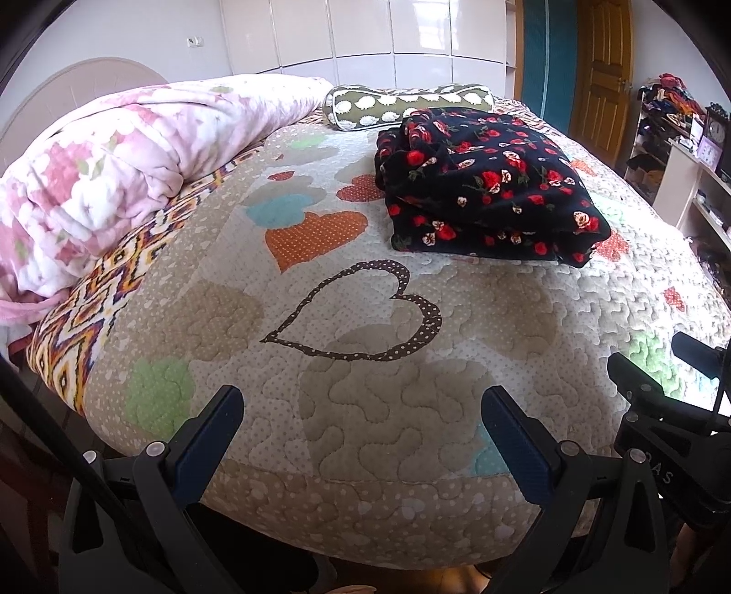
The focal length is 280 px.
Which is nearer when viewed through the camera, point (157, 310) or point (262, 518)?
point (262, 518)

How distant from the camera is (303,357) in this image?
19.0cm

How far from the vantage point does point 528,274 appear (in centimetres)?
22.5

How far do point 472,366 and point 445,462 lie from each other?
66 mm

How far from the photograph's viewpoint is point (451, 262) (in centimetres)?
24.5

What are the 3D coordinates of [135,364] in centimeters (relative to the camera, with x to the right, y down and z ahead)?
(-20.3, 5.2, 18.7)

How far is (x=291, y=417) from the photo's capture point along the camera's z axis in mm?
161

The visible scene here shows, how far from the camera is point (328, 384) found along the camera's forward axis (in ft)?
0.576

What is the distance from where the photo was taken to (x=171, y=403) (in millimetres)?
164

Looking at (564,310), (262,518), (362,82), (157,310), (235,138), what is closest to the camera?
(262,518)

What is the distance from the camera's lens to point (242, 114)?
493 millimetres

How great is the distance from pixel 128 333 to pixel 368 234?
278 millimetres

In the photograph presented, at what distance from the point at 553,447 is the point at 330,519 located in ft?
0.418

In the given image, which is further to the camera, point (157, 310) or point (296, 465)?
point (157, 310)

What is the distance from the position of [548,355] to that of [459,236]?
0.409 ft

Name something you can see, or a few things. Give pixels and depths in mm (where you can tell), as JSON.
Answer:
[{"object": "pink duvet", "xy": [119, 183]}, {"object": "green bolster", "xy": [402, 105], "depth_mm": 524}, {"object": "garment", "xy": [484, 192], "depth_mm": 198}, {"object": "bed", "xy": [375, 434], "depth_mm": 153}]

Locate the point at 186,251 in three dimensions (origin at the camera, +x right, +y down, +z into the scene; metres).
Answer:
(-0.226, -0.069, 0.302)

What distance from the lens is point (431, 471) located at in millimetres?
137
